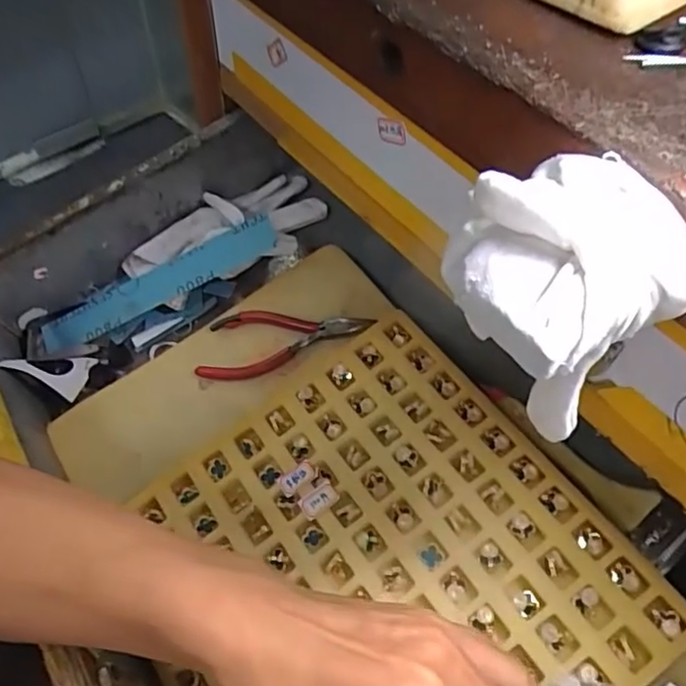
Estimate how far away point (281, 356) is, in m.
0.453
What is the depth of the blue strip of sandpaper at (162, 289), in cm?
49.1
